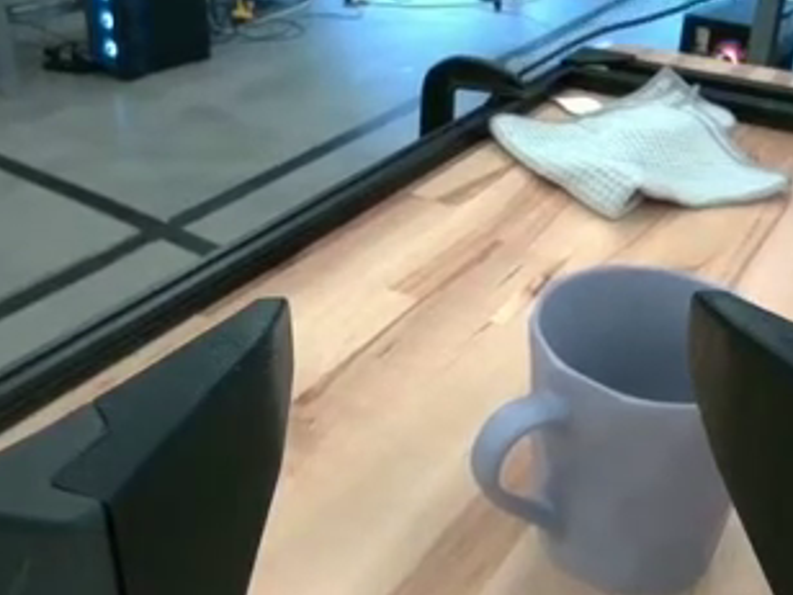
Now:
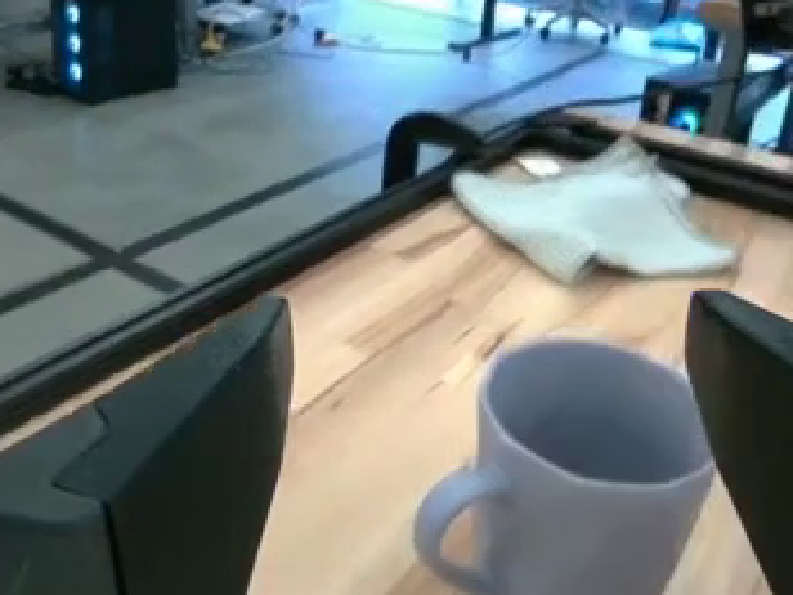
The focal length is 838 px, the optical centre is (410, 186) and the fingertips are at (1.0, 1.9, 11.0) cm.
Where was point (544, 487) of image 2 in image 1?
[602, 411]
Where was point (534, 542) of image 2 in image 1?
[593, 469]
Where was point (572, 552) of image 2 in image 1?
[632, 477]
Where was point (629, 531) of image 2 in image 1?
[688, 453]
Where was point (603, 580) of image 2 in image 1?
[664, 504]
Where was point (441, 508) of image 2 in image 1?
[498, 439]
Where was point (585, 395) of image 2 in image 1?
[640, 318]
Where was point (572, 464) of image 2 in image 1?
[628, 387]
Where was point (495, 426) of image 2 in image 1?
[549, 354]
